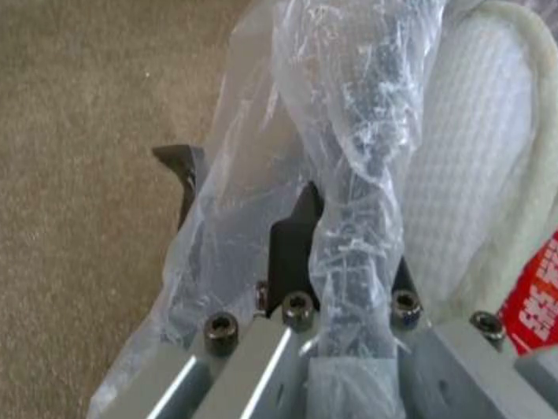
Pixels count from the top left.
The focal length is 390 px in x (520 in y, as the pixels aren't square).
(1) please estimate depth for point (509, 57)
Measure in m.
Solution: about 0.141 metres
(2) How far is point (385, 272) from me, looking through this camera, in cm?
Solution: about 9.9 centimetres
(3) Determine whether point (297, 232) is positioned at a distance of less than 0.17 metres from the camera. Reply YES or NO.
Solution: YES
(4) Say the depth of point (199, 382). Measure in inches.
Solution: about 3.4 inches
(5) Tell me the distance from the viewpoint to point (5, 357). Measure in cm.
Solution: about 33.4 centimetres
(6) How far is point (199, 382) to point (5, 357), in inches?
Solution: about 13.2 inches
